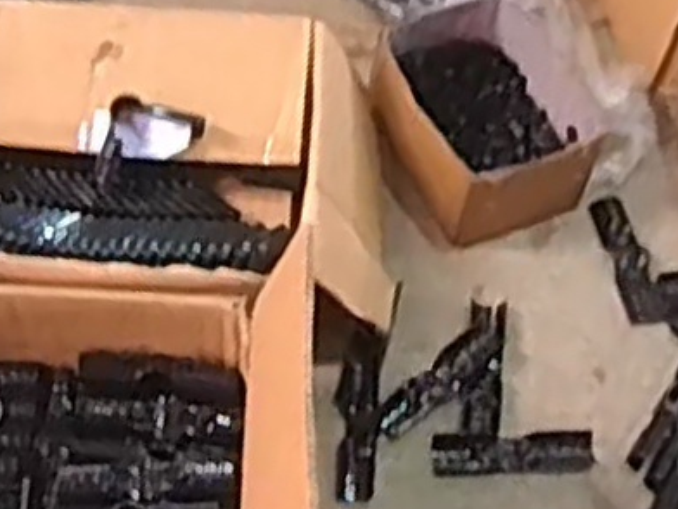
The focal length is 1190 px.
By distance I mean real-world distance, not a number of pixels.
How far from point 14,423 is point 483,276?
0.440m

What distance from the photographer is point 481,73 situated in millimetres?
1203

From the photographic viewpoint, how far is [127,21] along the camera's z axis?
1067 millimetres

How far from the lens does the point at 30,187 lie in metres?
1.032

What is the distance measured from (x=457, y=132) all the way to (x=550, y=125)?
0.320ft

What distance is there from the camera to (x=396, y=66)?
44.91 inches

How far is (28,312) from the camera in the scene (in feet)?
3.044

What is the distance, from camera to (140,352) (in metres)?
0.947

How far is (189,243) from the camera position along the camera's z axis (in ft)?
3.345

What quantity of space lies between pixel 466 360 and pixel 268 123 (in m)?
0.265

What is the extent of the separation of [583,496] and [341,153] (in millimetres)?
344

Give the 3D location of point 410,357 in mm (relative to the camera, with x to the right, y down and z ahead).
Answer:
(59, 89, 1044)

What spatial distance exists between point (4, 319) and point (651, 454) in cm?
53.2

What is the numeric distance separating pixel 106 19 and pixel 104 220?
18.2cm

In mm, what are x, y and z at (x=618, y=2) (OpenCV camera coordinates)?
(268, -245, 1279)

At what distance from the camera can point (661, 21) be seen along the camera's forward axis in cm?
120.5

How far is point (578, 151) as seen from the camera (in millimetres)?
1082

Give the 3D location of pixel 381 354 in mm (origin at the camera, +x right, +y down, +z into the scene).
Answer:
(34, 86, 1040)
